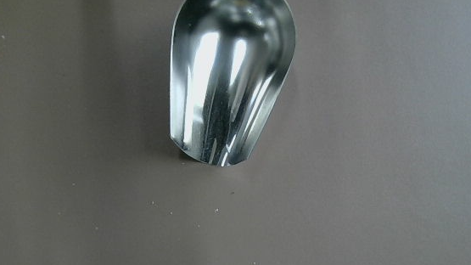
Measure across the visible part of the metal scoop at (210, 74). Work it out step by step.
Physical span ≈ 9.2 cm
Opposite edges: (170, 73), (286, 76)
Span in the image = √((286 - 170)² + (76 - 73)²) = 116 px
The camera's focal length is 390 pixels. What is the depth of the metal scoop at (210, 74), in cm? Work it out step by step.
Depth = focal length · physical span / span in the image = 390 · 9.2 / 116 = 30.9 cm
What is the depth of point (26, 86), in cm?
34.6
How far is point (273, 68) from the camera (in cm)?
31.1
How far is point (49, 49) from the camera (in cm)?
34.5
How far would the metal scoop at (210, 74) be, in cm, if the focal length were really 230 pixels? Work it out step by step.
Depth = focal length · physical span / span in the image = 230 · 9.2 / 116 = 18.2 cm
